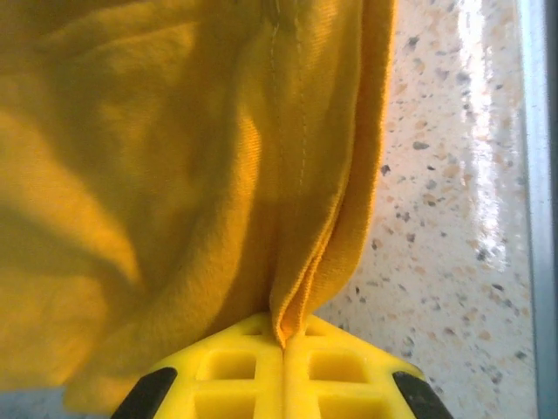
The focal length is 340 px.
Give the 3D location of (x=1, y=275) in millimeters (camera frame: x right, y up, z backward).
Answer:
(-96, -23, -116)

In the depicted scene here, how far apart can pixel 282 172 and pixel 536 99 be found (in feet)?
0.20

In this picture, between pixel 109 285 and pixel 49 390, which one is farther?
pixel 49 390

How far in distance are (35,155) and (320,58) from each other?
9.2cm

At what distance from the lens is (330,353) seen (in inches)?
2.78

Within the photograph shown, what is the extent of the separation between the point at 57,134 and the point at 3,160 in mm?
19

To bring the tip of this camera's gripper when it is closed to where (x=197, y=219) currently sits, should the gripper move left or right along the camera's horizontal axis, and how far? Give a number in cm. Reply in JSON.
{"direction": "left", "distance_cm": 2.5}

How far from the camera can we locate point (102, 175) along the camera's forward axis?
10.4 cm

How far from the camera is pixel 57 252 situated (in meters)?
0.11

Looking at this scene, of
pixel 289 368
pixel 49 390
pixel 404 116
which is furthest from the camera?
pixel 49 390

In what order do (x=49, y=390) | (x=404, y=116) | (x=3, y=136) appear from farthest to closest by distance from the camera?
1. (x=49, y=390)
2. (x=3, y=136)
3. (x=404, y=116)

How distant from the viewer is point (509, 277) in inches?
3.55

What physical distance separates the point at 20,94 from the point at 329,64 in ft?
0.31

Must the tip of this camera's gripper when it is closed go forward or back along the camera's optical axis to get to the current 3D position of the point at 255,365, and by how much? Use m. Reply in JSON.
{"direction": "back", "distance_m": 0.024}

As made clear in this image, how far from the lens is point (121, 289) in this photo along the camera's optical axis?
11.1 cm

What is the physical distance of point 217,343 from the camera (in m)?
0.07

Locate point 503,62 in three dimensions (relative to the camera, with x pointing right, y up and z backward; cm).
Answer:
(5.1, 3.4, -7.7)

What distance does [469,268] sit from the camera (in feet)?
0.30

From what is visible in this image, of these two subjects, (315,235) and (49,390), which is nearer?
(315,235)

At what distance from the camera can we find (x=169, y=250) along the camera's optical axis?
0.342 feet

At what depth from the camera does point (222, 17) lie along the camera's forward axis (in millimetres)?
87

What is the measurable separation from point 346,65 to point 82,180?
8.5cm

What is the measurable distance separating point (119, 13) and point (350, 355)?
10.2 cm

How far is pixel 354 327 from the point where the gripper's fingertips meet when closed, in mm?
24

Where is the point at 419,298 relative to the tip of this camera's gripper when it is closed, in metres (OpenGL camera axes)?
(0.039, 0.009, -0.003)

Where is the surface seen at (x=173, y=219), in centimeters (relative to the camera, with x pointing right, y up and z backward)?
(-3.2, -0.3, -10.3)

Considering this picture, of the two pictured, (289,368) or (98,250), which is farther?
(98,250)
